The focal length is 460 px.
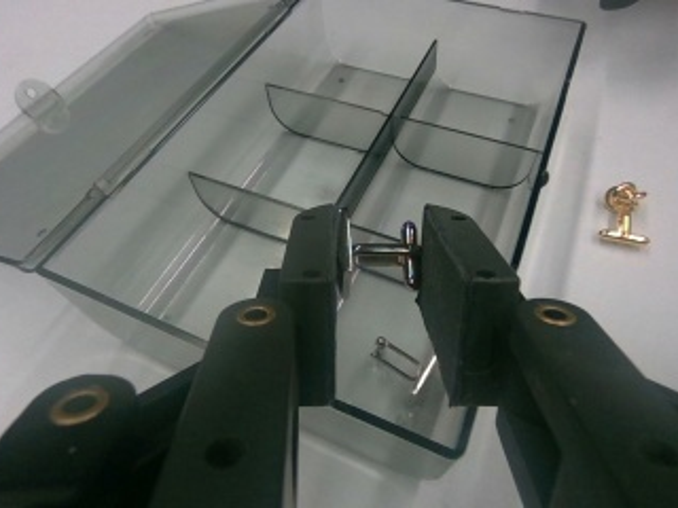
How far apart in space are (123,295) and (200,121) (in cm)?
7.0

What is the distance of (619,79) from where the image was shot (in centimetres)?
23.4

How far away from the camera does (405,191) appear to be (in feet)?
0.64

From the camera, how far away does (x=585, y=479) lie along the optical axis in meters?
0.05

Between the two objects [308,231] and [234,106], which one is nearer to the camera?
[308,231]

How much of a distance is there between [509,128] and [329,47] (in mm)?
104

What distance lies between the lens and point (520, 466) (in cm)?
7.1

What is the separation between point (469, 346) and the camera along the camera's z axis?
3.16 inches

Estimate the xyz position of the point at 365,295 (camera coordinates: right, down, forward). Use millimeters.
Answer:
(10, 15, 168)

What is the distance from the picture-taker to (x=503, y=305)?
0.08m

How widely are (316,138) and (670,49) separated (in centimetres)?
20.3

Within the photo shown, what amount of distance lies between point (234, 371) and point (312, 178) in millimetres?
150

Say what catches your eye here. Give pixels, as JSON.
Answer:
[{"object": "silver cufflink", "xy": [382, 255]}, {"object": "clear box", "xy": [492, 159]}]

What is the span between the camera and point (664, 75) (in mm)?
234

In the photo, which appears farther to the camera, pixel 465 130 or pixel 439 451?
pixel 465 130

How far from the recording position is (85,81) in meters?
0.26

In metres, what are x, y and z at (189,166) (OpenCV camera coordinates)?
(-0.057, -0.034, 0.177)

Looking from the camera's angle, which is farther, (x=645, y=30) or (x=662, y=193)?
(x=645, y=30)
